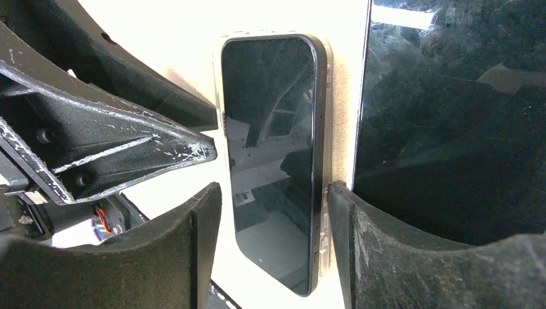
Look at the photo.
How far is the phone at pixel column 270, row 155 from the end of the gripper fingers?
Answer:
Around 18 millimetres to the phone at pixel column 270, row 155.
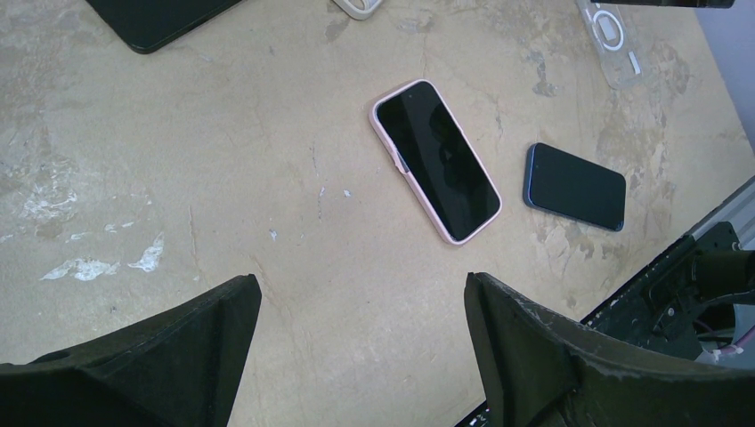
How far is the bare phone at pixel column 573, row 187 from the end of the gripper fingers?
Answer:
Around 353 millimetres to the bare phone at pixel column 573, row 187.
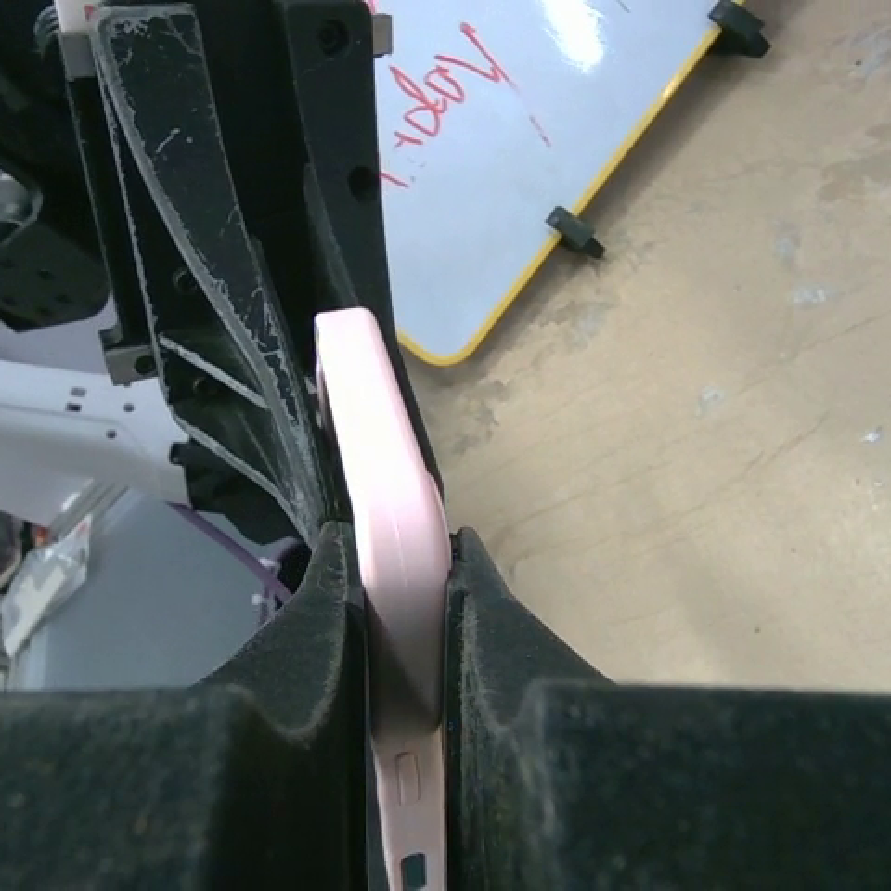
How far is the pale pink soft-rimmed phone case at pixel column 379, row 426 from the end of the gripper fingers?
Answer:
Around 32 millimetres to the pale pink soft-rimmed phone case at pixel column 379, row 426.
